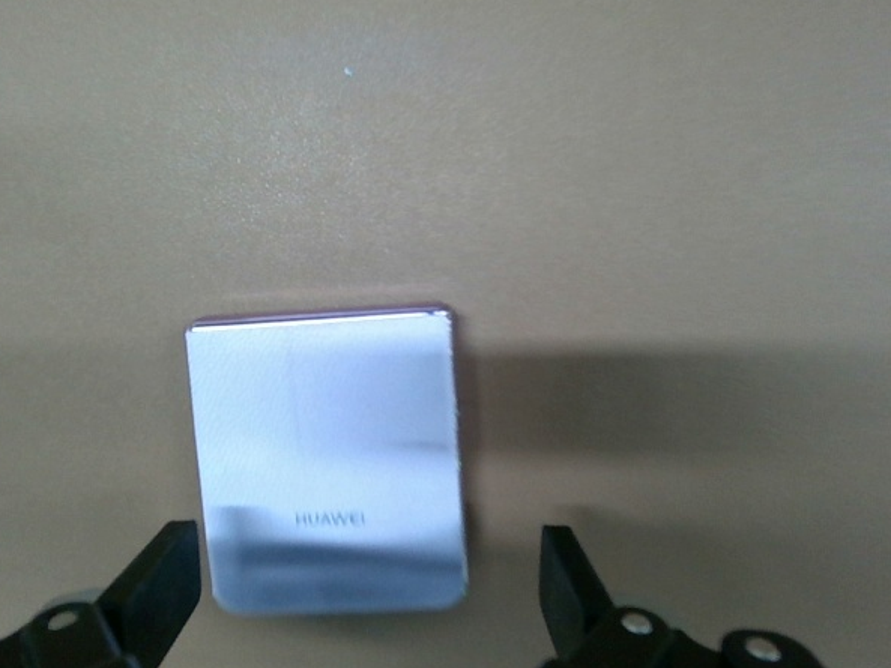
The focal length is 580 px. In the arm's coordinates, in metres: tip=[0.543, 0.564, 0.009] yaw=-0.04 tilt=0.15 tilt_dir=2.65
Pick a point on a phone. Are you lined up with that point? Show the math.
Phone: pixel (328, 461)
Going straight down, the gripper lands at: (376, 538)
Error right in the image ≈ -0.013 m
Error up in the image ≈ 0.023 m
Image right, in the arm's axes = (cos(yaw), sin(yaw)) = (cos(-0.04), sin(-0.04)) = (0.999, -0.040)
Image up, in the arm's axes = (-sin(yaw), cos(yaw)) = (0.040, 0.999)
Move = error right · image right + error up · image up = -0.013 · (0.999, -0.040) + 0.023 · (0.040, 0.999) = (-0.012, 0.023) m
Target = tip + move = (0.543, 0.564) + (-0.012, 0.023) = (0.531, 0.587) m
Length of the move = √((-0.012)² + 0.023²) = 0.026 m
Lined up (within 0.02 m)? 0.026 ≥ 0.02, so no
